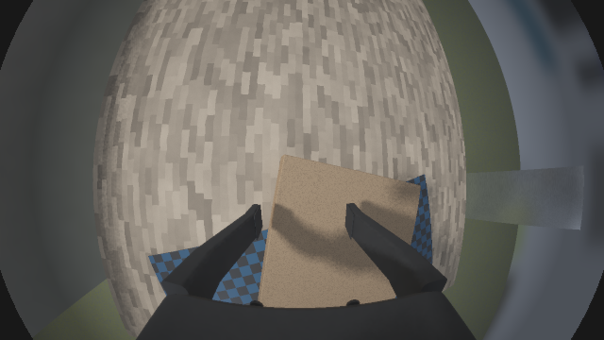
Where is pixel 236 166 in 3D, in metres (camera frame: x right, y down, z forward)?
(-0.070, -0.004, 0.202)

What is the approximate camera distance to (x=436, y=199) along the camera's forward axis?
0.913ft

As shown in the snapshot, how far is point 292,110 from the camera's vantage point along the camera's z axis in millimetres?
221

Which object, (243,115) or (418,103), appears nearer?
(243,115)

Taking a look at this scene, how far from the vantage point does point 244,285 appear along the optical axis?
19.4 centimetres

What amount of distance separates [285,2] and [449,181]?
411mm

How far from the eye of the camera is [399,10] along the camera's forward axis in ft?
0.968

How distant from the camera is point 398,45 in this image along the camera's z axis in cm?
27.8

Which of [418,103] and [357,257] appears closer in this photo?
[357,257]

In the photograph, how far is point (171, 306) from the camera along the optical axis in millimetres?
45

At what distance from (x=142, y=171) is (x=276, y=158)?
160mm

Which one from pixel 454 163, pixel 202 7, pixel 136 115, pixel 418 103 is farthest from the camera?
pixel 454 163

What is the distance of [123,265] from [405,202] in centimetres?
37.4

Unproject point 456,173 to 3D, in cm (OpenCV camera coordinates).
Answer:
(29.5, 0.6, 29.9)

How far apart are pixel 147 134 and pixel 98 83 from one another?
355 mm

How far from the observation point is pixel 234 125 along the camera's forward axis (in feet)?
0.668

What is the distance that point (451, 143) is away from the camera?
0.979 ft

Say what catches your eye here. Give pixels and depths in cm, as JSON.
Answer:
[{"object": "box", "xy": [321, 239], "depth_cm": 19.8}]
